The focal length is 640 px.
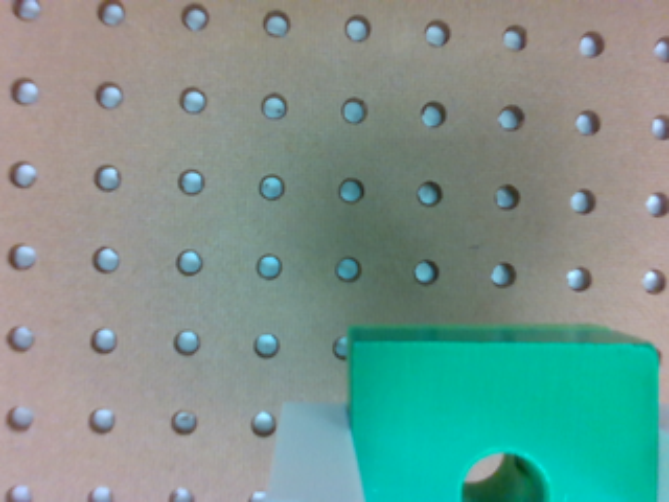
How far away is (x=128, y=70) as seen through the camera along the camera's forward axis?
0.652 feet

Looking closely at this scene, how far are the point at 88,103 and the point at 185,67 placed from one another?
0.031 m

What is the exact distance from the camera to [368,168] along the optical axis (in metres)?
0.205

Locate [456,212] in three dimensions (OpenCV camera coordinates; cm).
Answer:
(3.9, -1.2, 20.8)

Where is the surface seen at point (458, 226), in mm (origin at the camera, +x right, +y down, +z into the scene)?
(40, -7, 208)

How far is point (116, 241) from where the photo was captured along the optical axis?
200 millimetres

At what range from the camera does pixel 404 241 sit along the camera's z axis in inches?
8.14

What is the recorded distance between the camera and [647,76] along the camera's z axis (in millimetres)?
211

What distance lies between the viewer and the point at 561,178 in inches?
8.26

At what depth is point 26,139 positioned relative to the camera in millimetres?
198

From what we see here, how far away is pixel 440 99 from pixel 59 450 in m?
0.163

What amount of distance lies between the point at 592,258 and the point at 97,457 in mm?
171

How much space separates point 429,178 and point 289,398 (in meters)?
0.084

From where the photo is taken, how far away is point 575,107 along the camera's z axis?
209 millimetres

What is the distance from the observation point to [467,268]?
209 millimetres

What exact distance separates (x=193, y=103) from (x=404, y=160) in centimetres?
6.9

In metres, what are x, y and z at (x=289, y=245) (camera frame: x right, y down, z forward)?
(-0.015, -0.001, 0.204)

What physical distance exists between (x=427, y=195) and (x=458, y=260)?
23 millimetres
